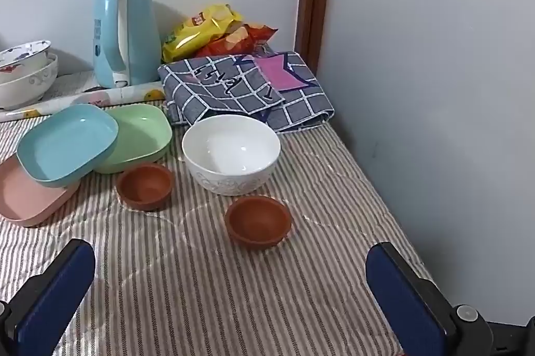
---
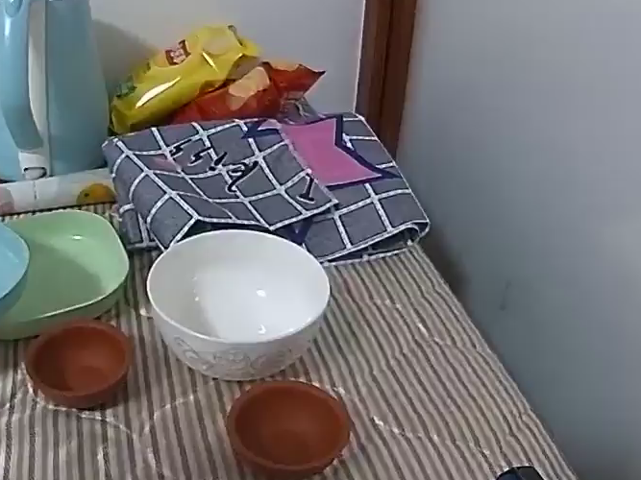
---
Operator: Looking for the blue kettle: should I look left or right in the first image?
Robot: Left.
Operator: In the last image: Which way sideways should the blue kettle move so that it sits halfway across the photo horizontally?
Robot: Right.
